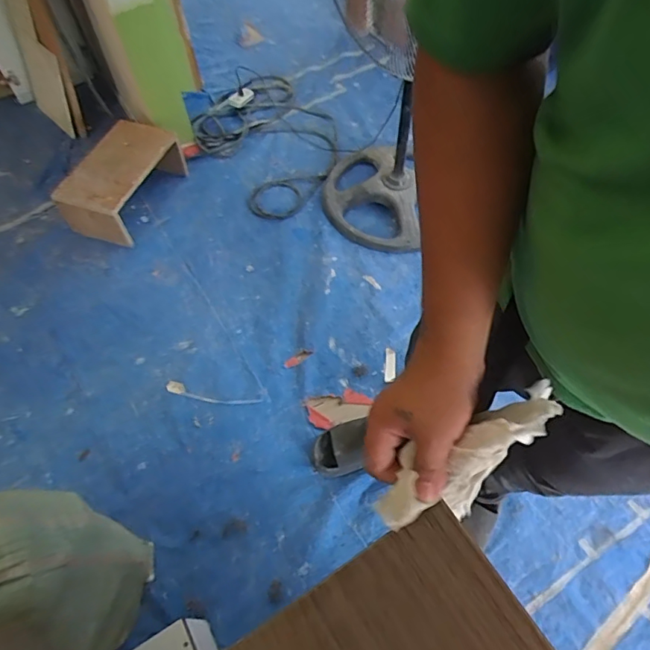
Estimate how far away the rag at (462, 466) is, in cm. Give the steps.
Edge pixels: (376, 502), (560, 415)
Actual size ≈ 15.4 cm
Size in pixels = √((560 − 376)² + (502 − 415)²) = 204 px
Focal length ≈ 480 px
Distance from the camera = focal length × actual size / size in pixels = 480 × 15.4 / 204 = 36.2 cm
